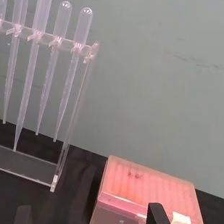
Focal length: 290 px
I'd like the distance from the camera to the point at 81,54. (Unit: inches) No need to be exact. 12 inches
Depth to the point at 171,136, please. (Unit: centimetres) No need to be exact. 80 centimetres
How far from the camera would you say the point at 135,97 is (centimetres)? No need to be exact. 76 centimetres
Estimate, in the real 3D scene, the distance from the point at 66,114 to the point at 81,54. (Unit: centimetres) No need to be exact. 11 centimetres
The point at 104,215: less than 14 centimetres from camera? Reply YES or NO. NO
